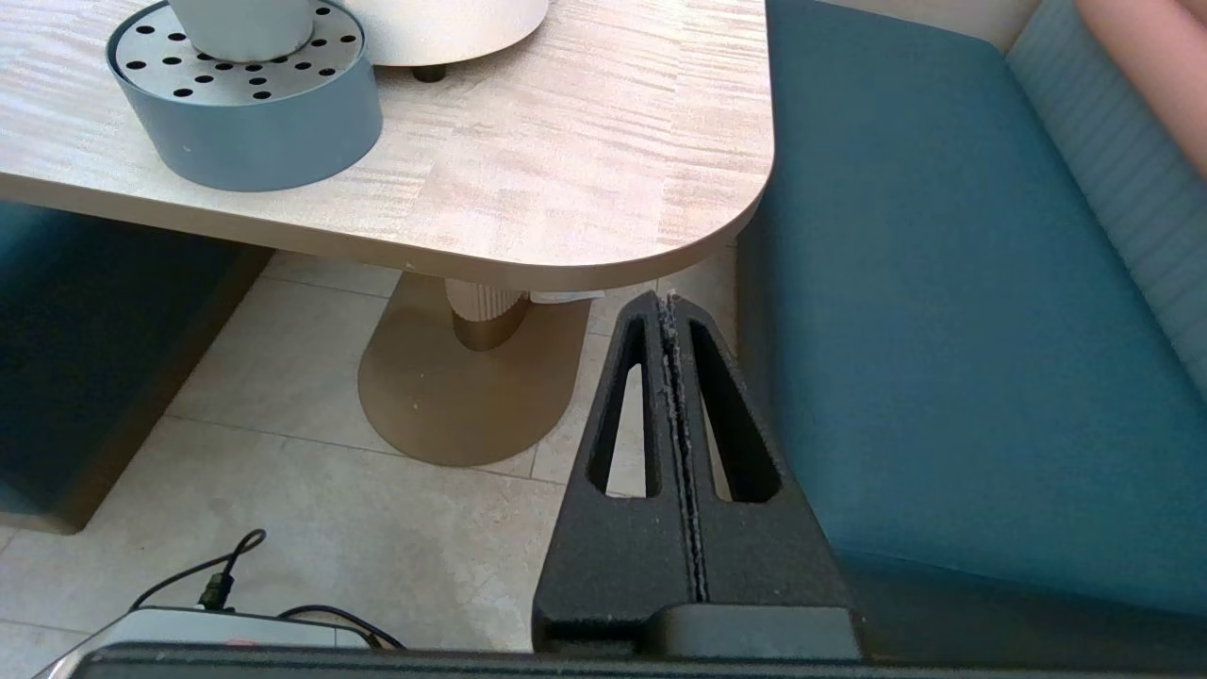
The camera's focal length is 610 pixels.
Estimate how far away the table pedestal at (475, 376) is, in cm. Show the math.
Real span ≈ 38.8 cm
Opposite edges: (362, 359), (572, 391)
Span in the image = √((572 - 362)² + (391 - 359)²) = 212 px
Depth = focal length · real span / span in the image = 610 · 38.8 / 212 = 111.6 cm
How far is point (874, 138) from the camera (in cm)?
91.0
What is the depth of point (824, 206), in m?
0.812
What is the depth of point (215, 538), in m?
0.903
